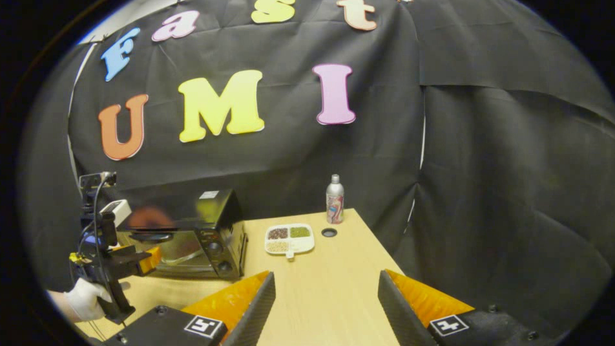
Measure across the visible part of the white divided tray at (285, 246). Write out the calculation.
Real span ≈ 16.1 cm
Opposite edges: (264, 241), (314, 241)
Span in pixels = 314 - 264 = 50 px
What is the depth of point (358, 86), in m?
0.77
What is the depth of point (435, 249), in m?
0.94
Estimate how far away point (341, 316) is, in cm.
37.4
